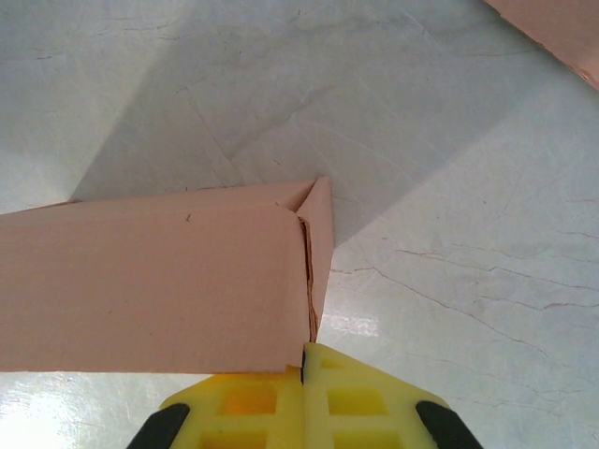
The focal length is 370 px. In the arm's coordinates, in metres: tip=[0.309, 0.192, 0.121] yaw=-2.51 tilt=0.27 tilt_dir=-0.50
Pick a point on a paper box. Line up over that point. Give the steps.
Paper box: pixel (204, 281)
Where the gripper would land: (323, 248)
Offset right in the image: about -0.024 m
Offset up in the image: about 0.021 m (measured in the arm's xy plane; from this camera angle, the point appears below the landing spot)
Image right, in the arm's axes = (cos(yaw), sin(yaw)) = (cos(-2.51), sin(-2.51)) = (-0.807, -0.590)
Image up, in the arm's axes = (-sin(yaw), cos(yaw)) = (0.590, -0.807)
Move = offset right * image right + offset up * image up = -0.024 * (-0.807, -0.590) + 0.021 * (0.590, -0.807) = (0.032, -0.003) m
Target = tip + move = (0.309, 0.192) + (0.032, -0.003) = (0.341, 0.189) m
Length of the move = sqrt(0.032^2 + (-0.003)^2) = 0.032 m
Already lined up (within 0.02 m)? 0.032 >= 0.02, so no
